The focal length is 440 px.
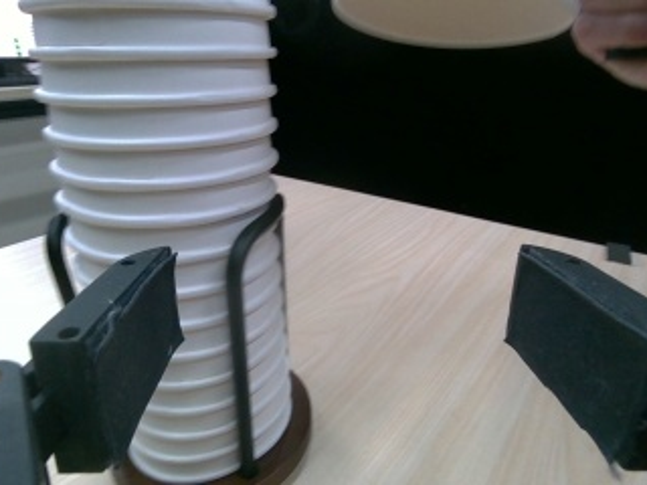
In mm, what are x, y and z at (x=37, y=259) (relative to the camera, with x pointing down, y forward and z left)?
(17, 425, 288)

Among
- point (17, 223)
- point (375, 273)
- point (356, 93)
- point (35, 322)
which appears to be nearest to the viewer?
point (35, 322)

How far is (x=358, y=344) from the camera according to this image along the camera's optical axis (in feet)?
1.017

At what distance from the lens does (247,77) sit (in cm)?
15.1

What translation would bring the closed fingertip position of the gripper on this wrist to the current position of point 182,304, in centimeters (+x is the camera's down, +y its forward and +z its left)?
(1.5, 4.5, 5.6)

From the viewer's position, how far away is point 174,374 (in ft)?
0.556

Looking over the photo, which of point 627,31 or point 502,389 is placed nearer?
point 627,31

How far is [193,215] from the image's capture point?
0.148 meters

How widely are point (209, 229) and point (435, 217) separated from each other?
426 millimetres

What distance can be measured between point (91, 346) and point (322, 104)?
3.319 ft

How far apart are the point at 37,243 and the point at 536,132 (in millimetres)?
748

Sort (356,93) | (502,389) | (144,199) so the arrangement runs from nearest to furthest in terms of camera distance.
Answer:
(144,199), (502,389), (356,93)

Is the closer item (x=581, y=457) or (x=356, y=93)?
(x=581, y=457)

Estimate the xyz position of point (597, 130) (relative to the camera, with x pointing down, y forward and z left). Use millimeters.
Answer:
(-173, 692, -420)

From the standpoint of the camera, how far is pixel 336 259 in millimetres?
432

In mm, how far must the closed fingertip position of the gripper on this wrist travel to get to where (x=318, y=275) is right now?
287

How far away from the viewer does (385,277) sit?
399 mm

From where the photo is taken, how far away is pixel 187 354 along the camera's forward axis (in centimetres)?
16.6

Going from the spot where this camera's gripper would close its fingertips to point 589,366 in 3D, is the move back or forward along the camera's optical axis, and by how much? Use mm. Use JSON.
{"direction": "back", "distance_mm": 36}

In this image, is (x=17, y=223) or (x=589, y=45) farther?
(x=17, y=223)

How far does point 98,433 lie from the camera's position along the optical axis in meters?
0.066

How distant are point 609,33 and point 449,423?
0.711 feet

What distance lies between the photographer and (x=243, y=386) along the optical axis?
17.5 cm

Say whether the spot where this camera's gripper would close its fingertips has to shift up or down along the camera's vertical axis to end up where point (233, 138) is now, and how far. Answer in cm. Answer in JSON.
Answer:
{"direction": "up", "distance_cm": 4.3}

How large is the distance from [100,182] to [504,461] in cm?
22.6

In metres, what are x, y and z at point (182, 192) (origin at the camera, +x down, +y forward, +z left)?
(-0.017, 0.145, 0.047)

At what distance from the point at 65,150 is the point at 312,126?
3.117ft
